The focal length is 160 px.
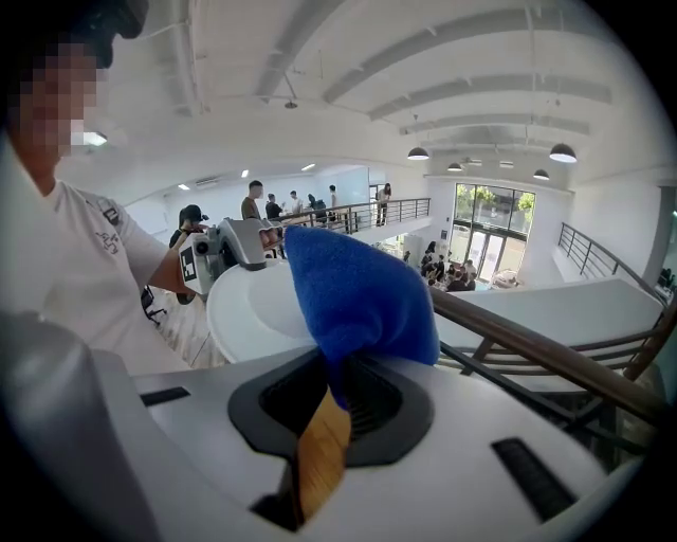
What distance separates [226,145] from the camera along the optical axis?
2447mm

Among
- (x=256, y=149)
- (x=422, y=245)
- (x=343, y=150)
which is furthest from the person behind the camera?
(x=422, y=245)

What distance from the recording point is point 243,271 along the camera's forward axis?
15.7 centimetres

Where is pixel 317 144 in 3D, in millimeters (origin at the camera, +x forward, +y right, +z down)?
(3436, -517, -3174)

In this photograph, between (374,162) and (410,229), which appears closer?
(374,162)

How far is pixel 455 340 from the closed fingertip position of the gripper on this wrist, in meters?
2.701

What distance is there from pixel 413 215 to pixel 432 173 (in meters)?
2.186

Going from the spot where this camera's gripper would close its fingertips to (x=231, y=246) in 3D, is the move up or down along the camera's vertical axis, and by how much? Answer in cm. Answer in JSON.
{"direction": "up", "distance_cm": 8.0}

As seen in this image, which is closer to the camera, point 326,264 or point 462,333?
point 326,264

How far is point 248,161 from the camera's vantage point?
2.850 metres

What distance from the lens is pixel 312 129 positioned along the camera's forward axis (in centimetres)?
318.3

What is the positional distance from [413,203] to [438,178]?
5.803 feet

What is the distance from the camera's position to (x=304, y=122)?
2.992 meters

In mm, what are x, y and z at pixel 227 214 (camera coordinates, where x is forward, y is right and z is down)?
(6355, -5131, -2559)

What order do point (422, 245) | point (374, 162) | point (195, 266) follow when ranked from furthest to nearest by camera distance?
point (422, 245) → point (374, 162) → point (195, 266)

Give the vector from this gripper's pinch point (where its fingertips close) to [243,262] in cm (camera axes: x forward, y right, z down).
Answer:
(4.1, -8.9, -6.0)

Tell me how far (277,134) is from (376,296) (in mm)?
4393

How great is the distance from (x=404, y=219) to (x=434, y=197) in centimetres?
226.5

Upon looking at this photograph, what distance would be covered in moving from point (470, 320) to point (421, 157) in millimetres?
4136

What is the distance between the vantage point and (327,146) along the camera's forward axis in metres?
3.576

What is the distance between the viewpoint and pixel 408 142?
469.2 centimetres

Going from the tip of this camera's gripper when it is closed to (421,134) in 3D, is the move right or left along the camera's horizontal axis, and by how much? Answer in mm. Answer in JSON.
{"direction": "right", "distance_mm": 2994}

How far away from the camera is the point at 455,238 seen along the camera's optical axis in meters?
6.619

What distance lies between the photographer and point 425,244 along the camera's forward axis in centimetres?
764.0

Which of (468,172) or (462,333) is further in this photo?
(468,172)

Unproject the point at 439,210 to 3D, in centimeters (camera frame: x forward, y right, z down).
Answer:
(665.5, 485.8, -284.1)

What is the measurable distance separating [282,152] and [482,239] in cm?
823.9
